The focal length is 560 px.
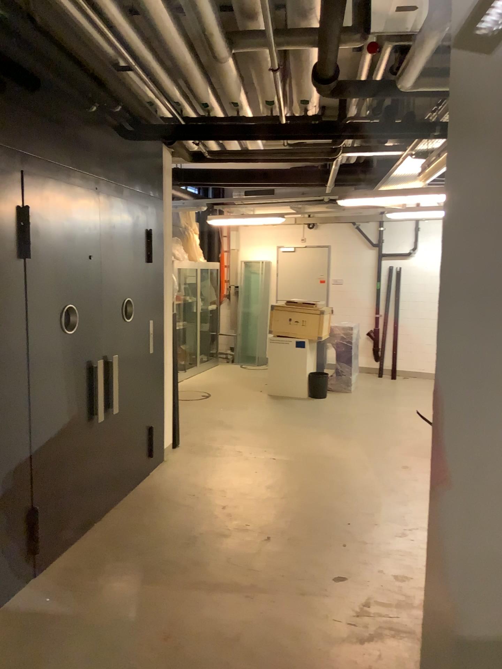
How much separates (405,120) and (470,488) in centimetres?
185

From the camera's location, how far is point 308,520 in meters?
4.15

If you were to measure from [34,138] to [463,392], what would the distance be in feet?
7.16

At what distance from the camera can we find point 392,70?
2.43m

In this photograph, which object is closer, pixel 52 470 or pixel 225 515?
pixel 52 470

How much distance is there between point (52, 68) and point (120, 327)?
2.46 m

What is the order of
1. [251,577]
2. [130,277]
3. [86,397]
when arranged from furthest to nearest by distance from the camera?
1. [130,277]
2. [86,397]
3. [251,577]

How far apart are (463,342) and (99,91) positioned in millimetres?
2092

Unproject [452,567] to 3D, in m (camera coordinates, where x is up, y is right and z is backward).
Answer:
(-0.36, 0.30, -0.84)

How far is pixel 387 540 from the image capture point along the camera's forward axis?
3.88m

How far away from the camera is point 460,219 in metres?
0.83

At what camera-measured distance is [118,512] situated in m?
4.24

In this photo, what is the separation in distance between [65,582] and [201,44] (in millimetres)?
3103

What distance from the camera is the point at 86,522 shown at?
13.1 feet

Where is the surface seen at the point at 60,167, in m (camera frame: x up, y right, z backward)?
(0.68, -0.81, -2.37)

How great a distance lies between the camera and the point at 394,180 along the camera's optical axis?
2.25m

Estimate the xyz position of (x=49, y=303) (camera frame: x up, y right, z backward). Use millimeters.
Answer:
(115, -959, -2666)

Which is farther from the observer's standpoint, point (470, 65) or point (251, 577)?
point (251, 577)

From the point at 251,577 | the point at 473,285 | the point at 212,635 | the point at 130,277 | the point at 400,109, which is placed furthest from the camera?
the point at 130,277

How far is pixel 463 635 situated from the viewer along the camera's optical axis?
0.77 metres

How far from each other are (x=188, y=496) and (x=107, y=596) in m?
1.41

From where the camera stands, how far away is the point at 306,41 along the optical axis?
8.83 feet

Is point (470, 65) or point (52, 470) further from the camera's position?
point (52, 470)
